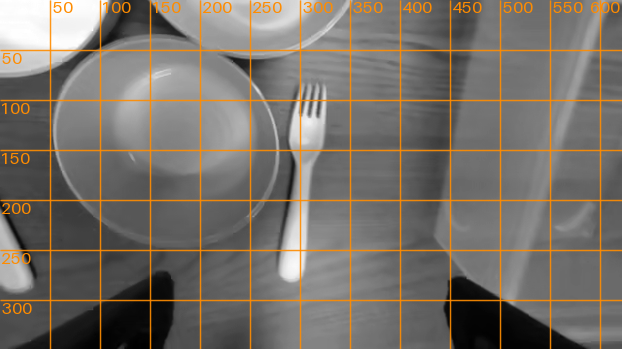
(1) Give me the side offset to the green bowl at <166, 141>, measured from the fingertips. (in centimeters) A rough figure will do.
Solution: 10 to the left
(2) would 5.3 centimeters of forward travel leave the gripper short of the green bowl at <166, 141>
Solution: yes
